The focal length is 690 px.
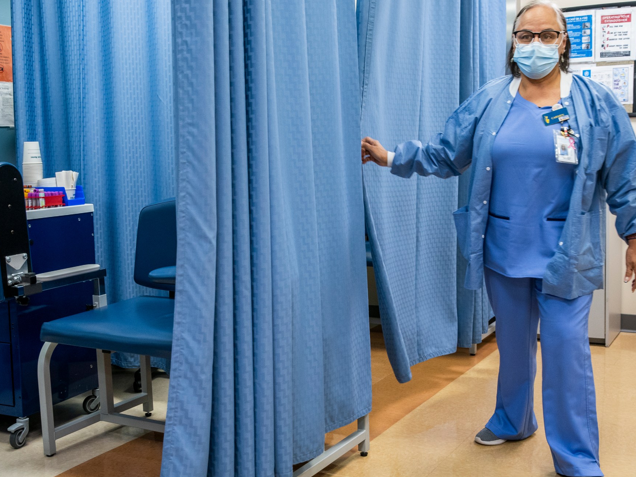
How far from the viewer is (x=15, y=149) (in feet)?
10.8

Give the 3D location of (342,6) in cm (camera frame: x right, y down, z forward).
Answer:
(8, -73, 215)

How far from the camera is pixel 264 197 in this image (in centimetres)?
178

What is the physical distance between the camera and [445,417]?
273cm

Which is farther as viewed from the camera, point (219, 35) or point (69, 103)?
point (69, 103)

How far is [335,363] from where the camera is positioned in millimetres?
2118

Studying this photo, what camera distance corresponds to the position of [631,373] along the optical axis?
3271mm

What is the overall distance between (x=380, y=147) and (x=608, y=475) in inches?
51.2

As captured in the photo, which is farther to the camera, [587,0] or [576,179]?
[587,0]

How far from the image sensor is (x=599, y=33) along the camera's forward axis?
3925mm

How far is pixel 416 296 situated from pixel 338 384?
2.52ft

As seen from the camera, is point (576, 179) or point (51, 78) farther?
point (51, 78)

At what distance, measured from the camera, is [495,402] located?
9.22 feet

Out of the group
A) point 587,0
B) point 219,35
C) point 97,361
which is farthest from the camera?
point 587,0

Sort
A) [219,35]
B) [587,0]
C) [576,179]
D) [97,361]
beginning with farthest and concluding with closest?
[587,0] > [97,361] > [576,179] > [219,35]

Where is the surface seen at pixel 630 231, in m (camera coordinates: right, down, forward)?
(0.97, -0.02, 2.14)

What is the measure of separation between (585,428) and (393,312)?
70 centimetres

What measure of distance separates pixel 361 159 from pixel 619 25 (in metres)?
2.45

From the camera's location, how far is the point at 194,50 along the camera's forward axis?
1619 mm

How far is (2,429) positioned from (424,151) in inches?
76.5

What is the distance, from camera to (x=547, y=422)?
7.18ft

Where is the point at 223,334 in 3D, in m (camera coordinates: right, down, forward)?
(-0.24, 0.24, 1.72)

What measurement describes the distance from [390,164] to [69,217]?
133cm
